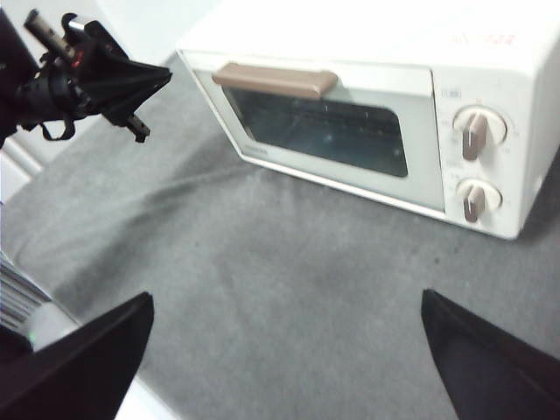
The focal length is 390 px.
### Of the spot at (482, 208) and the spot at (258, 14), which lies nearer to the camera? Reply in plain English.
From the camera's viewpoint, the closer of the spot at (482, 208) and the spot at (258, 14) is the spot at (482, 208).

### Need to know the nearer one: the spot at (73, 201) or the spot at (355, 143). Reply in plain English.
Measured from the camera, the closer of the spot at (73, 201) and the spot at (355, 143) is the spot at (355, 143).

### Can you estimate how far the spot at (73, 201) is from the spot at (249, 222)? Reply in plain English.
distance from the spot at (249, 222) to the spot at (73, 201) is roughly 36.3 cm

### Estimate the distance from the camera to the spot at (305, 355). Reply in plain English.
The distance from the camera to the spot at (305, 355) is 38.2 cm.

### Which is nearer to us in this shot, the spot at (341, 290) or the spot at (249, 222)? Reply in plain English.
Looking at the spot at (341, 290) and the spot at (249, 222), what sits nearer the lens is the spot at (341, 290).

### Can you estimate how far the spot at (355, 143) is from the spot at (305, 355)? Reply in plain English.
Measured in 3D, the distance from the spot at (305, 355) to the spot at (355, 143) is 21.6 cm.

